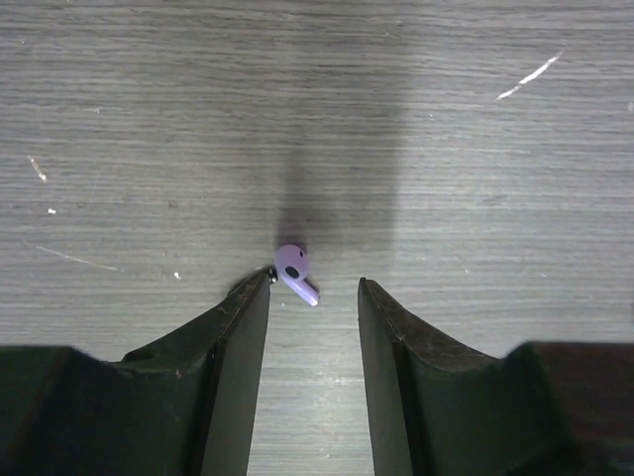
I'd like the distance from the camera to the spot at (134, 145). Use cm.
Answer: ~14.5 centimetres
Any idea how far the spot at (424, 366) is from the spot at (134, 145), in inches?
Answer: ~5.2 inches
